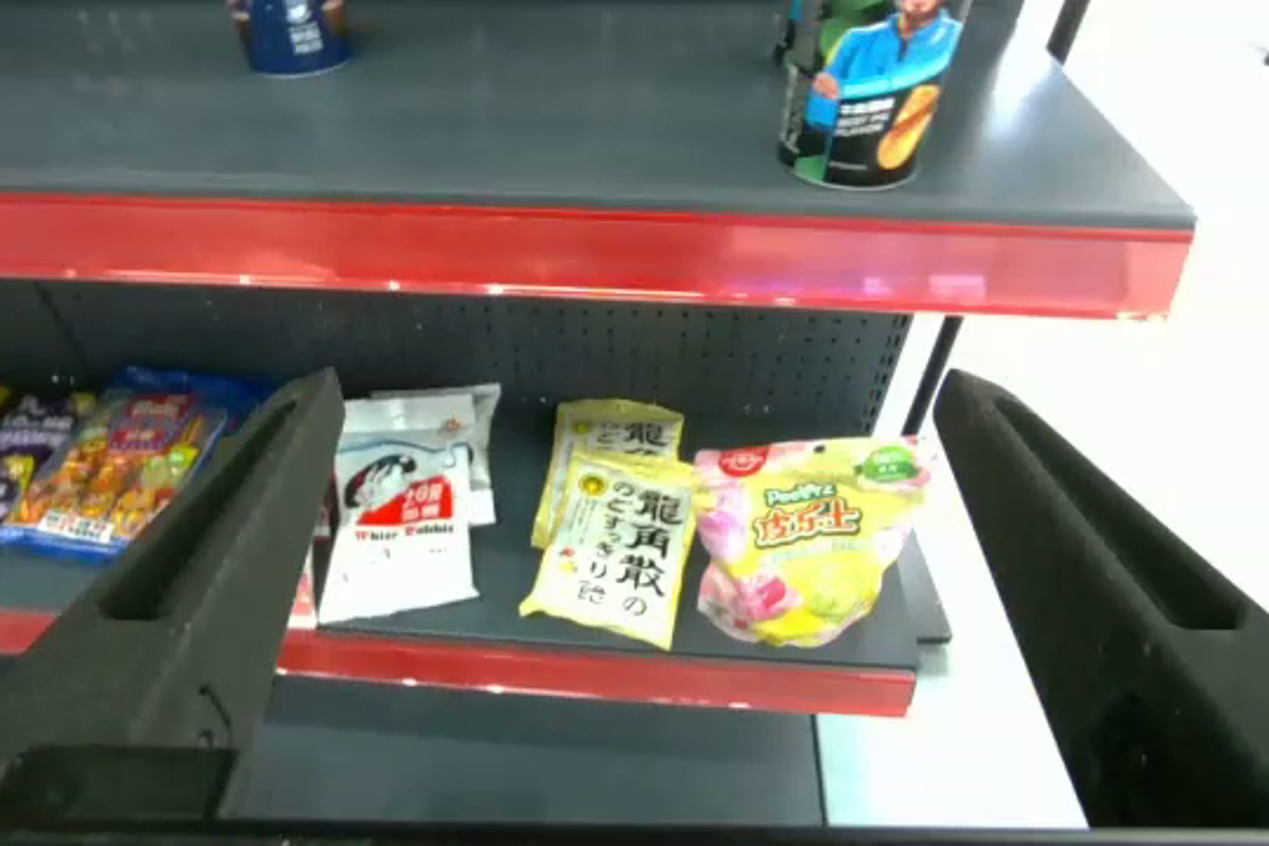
[INFO] farther of the pink packet near <802, 541> and the yellow packet near <621, 522>: the yellow packet
[INFO] the pink packet near <802, 541> span across: 0.152 meters
[INFO] camera depth of the white packet near <403, 508>: 0.703 meters
